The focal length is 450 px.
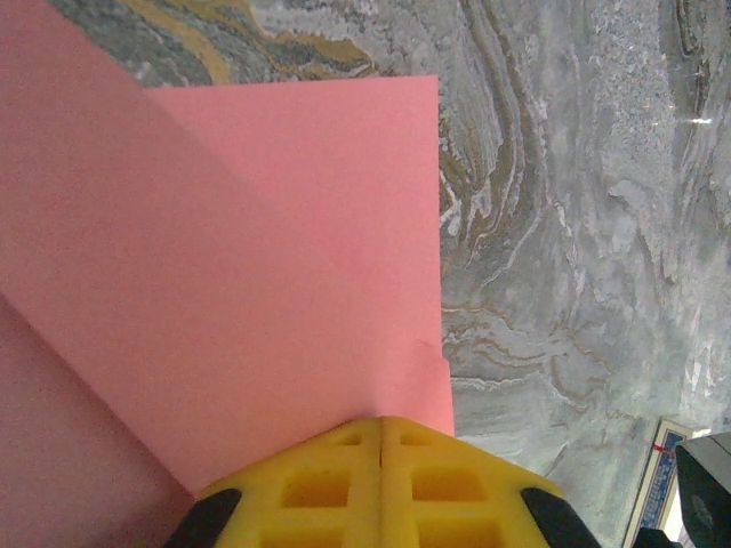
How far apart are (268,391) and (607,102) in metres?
0.132

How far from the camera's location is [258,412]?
70 millimetres

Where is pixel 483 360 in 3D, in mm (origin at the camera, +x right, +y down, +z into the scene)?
(30, 23, 119)

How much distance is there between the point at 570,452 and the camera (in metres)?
0.180

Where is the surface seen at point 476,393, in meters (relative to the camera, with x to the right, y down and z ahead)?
(0.028, 0.032, 0.120)

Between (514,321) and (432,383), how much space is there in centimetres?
3.7

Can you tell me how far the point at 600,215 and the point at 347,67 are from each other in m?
0.115

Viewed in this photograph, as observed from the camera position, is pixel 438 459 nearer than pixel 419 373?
Yes

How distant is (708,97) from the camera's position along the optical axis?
20.9 cm

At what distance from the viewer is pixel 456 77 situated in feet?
0.292

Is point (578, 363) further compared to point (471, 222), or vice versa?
point (578, 363)

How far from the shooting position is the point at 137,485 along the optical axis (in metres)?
0.061

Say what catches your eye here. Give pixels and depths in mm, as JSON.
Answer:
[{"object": "pink paper", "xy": [286, 251], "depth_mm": 69}]

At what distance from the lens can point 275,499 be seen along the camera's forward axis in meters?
0.062

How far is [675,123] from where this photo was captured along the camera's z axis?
0.610 feet

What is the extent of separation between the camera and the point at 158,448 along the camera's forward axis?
0.201 feet

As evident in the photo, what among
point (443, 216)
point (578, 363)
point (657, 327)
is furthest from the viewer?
point (657, 327)
